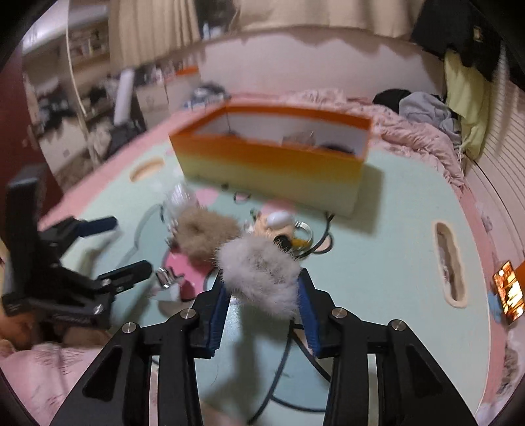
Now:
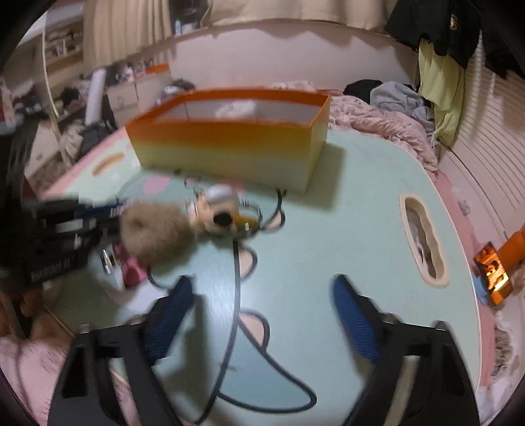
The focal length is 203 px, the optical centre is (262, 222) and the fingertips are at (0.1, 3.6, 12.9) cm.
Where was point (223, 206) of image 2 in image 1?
[283, 231]
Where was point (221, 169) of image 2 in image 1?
[272, 190]
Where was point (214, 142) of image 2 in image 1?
[268, 164]
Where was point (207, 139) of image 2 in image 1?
[261, 161]
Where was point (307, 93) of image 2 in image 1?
[353, 116]
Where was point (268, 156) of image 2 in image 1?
[321, 182]
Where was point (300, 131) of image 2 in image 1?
[353, 162]
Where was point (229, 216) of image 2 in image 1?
[288, 240]
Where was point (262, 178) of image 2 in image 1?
[312, 201]
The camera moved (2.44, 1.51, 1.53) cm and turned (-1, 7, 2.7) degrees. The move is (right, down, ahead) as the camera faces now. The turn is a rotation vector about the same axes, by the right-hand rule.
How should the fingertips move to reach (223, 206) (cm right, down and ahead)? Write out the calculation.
Same point in image 1: (283, 231)
Lens distortion: small
Without the rotation = (283, 231) rotated by (1, -7, -2.7) degrees = (258, 227)
Disparity in x = 258 − 223 = 35 px
Pixels from centre = 258 − 262 = -4 px
Depth = (focal length × move right − pixels from centre × move ahead) ÷ disparity = (203 × 2.44 − (-4) × 1.53) ÷ 35 = (495.32 − (-6.12)) ÷ 35 = 501.44 ÷ 35 = 14.3 cm
Right of the camera = (x − centre x) × depth ÷ focal length = (223 − 262) × 14.3 ÷ 203 = -2.7 cm
Down from the camera = (y − centre y) × depth ÷ focal length = (206 − 222) × 14.3 ÷ 203 = -1.1 cm
Offset = (right, down, depth) − fingertips = (-2.7, -1.1, 14.3) − (0.1, 3.6, 12.9) = (-2.8, -4.7, 1.4) cm
Between the fingers? no
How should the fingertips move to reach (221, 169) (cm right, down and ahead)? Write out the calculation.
Same point in image 1: (272, 190)
Lens distortion: too large to triangulate
Depth ≈ 20.0 cm
Right of the camera ≈ -4.2 cm
Down from the camera ≈ -5.4 cm
Offset = (right, down, depth) − fingertips = (-4.2, -5.4, 20.0) − (0.1, 3.6, 12.9) = (-4.3, -9.0, 7.1) cm
Between the fingers? no
